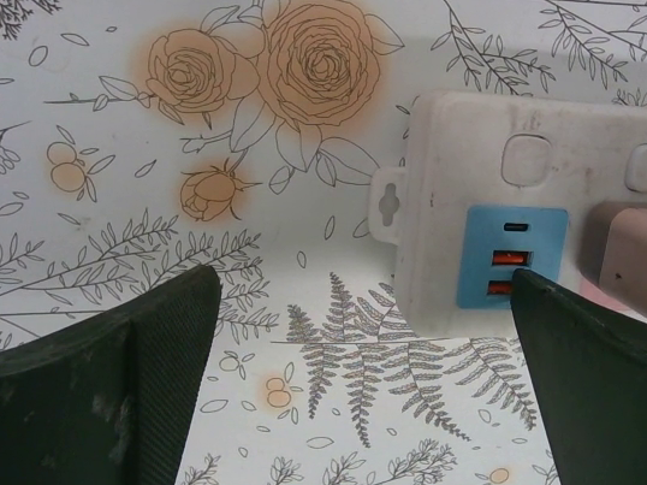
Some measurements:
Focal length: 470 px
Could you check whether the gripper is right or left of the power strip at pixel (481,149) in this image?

Left.

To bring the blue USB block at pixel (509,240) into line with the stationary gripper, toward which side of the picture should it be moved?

Left.

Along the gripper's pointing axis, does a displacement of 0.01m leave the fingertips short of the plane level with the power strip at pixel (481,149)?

Yes.

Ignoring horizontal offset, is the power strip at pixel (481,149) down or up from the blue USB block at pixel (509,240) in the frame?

Up.

